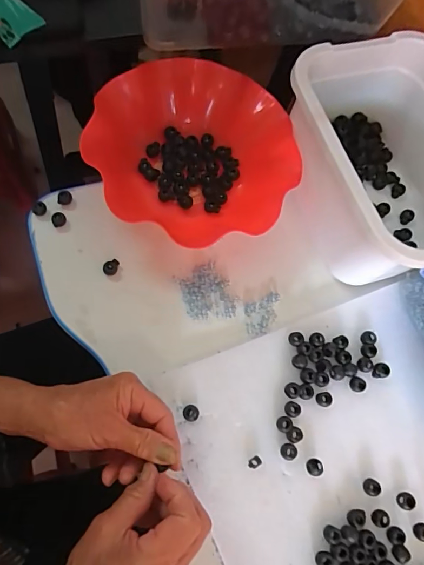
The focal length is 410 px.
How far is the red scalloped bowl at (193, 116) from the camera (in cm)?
46.4
